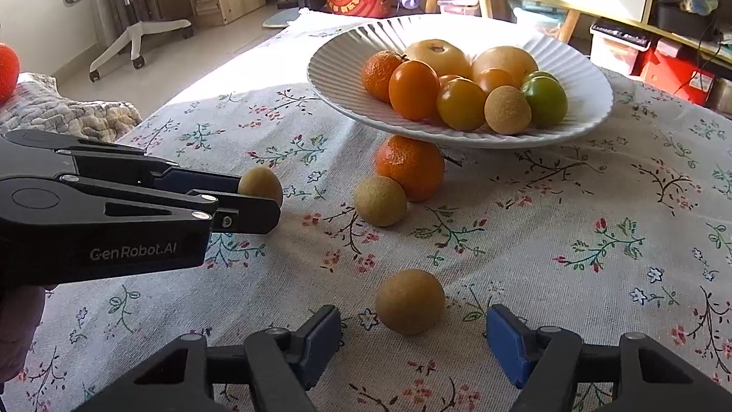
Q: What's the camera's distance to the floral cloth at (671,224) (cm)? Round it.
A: Approx. 19 cm
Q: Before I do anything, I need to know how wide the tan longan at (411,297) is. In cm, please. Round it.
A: Approx. 3 cm
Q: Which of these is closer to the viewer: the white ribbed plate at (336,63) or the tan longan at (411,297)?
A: The tan longan
